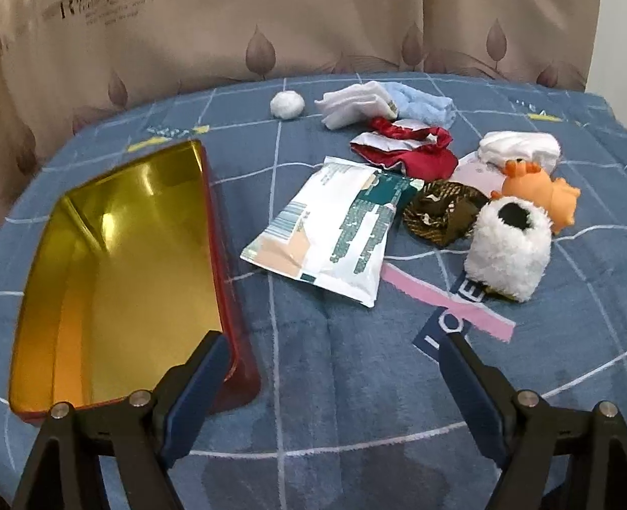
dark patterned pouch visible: yes
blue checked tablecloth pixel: (339,384)
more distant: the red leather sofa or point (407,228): no red leather sofa in view
